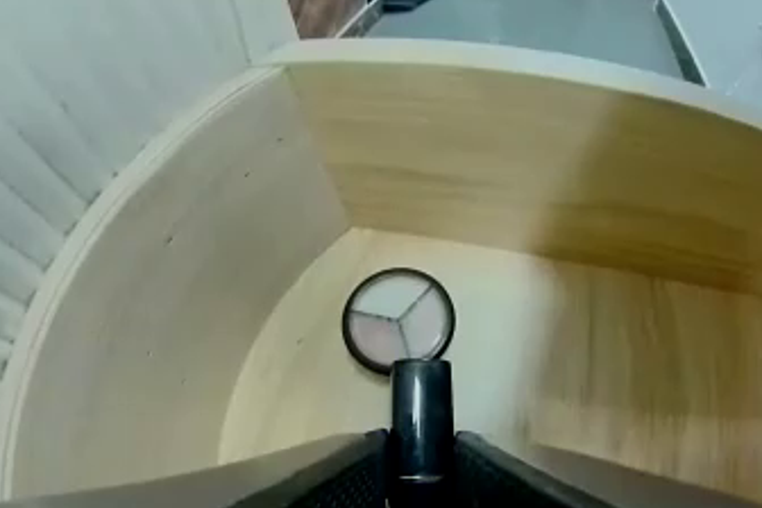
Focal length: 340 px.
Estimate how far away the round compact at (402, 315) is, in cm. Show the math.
Real span: about 5.0 cm
Edge pixels: (343, 338), (449, 299)
Apparent span = sqrt((449 - 343)^2 + (338 - 299)^2) = 113 px
Distance from the camera = focal length * real span / apparent span = 340 * 5.0 / 113 = 15.0 cm
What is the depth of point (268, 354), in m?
0.16
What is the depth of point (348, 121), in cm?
12.1
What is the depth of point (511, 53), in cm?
9.3
